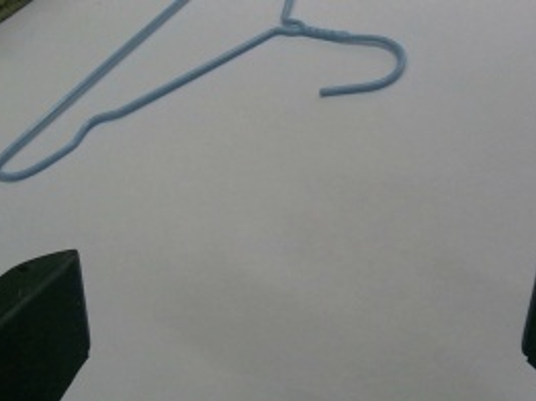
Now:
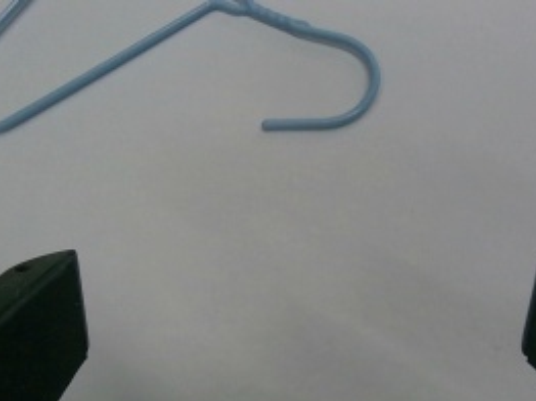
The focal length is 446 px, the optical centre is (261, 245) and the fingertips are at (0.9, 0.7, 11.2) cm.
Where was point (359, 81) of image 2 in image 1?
[390, 62]
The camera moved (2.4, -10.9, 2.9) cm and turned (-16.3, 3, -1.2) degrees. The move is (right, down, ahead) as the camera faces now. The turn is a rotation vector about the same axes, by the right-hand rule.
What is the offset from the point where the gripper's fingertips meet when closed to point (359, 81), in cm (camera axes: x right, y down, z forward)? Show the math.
In image 1: (390, 62)
Lens distortion: small
Corrected for the turn = (390, 62) rotated by (16.3, -3, 1.2) degrees = (392, -103)
Parallax in y = -103 - 81 = -184 px
Pixels from centre = -103 - 245 = -348 px
Depth = (focal length * move down - pixels from centre * move ahead) / parallax = (446 * (-10.9) - (-348) * 2.9) / (-184) = (-4861.4 - (-1009.2)) / (-184) = -3852.2 / (-184) = 20.9 cm
Right of the camera = (x - centre x) * depth / focal length = (359 - 261) * 20.9 / 446 = 4.6 cm
Down from the camera = (y - centre y) * depth / focal length = (81 - 245) * 20.9 / 446 = -7.7 cm
Offset = (right, down, depth) - fingertips = (4.6, -7.7, 20.9) - (0.9, 0.7, 11.2) = (3.7, -8.4, 9.7) cm
Between the fingers? no
